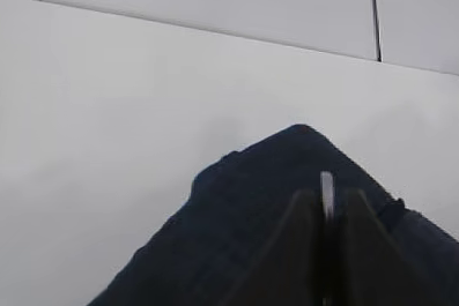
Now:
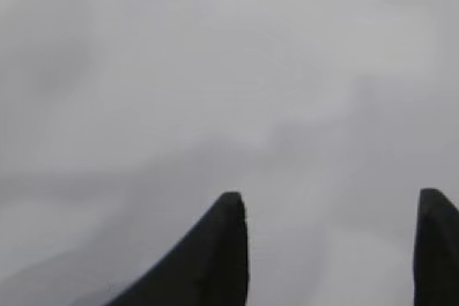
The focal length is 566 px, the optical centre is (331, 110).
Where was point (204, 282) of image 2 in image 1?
on the gripper
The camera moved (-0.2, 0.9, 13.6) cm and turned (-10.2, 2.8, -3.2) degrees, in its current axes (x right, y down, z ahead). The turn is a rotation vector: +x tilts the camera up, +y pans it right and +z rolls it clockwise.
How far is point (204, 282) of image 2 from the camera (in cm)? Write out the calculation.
Same point in image 1: it moves with the camera, so can't triangulate
Depth by eye ≈ 8.5 cm
